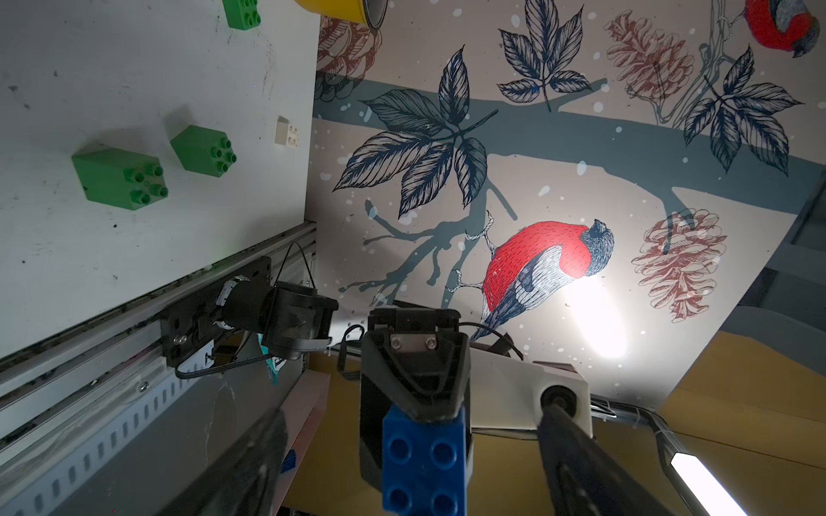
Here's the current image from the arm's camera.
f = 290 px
Measured in the wrist cam image, the brick seen at column 424, row 459's vertical distance from the end effector's aim line is 1.0 inches down.
Measured left/right from the fingertips, the brick seen at column 424, row 459 sits 0.2 inches to the right.
